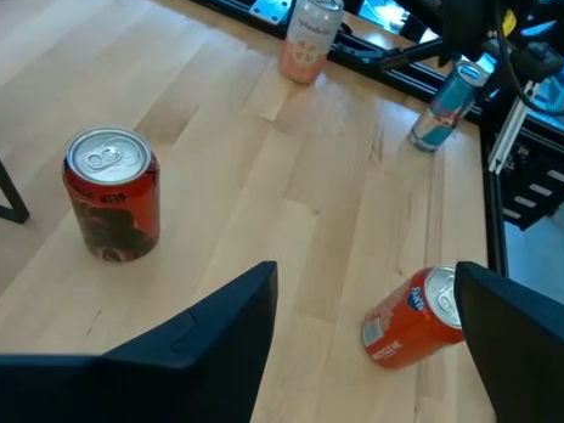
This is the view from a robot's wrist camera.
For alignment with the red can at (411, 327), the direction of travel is right.
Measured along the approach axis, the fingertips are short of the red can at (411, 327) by 6.8 inches.
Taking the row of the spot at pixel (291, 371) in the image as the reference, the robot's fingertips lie above it.
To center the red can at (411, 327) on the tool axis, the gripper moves 2.2 inches to the right and 5.8 inches down.
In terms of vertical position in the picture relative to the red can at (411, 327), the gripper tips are further up.
